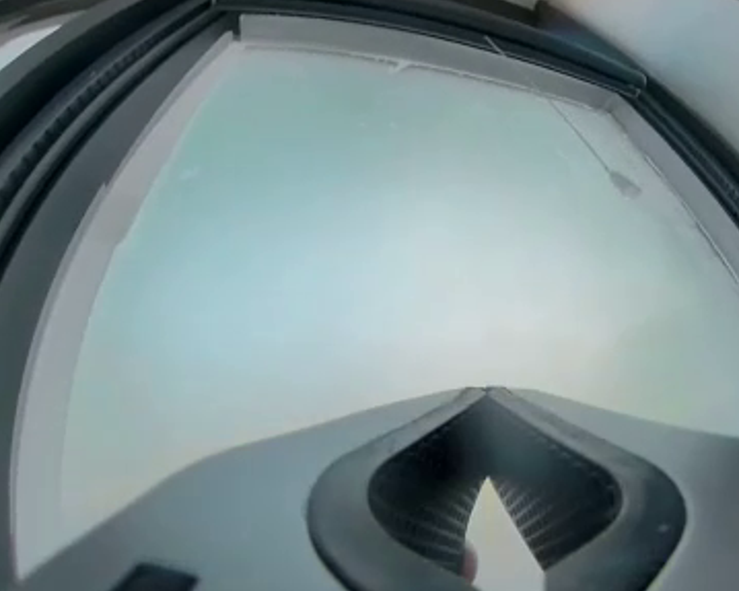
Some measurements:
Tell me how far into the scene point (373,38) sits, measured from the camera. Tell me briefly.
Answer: 0.409 m from the camera.
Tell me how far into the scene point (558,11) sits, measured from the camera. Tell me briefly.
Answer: 0.648 m from the camera.
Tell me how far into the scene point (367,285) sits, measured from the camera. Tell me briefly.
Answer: 0.236 m from the camera.
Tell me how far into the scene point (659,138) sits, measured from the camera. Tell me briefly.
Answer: 0.350 m from the camera.
